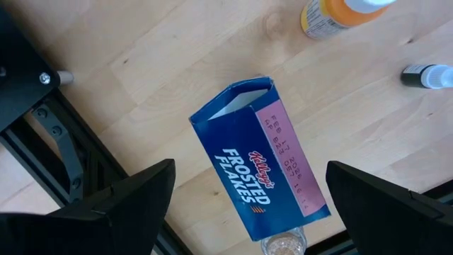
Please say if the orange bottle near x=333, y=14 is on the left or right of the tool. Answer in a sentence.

I'm going with right.

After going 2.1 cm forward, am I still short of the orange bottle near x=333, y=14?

Yes.

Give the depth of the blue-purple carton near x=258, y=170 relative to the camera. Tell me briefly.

Looks like 10.1 cm.

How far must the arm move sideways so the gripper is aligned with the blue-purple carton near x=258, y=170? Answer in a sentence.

That's 0.3 cm right.

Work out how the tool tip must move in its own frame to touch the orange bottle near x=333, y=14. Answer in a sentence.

Shift 4.9 cm right, 7.3 cm up and 4.8 cm forward.

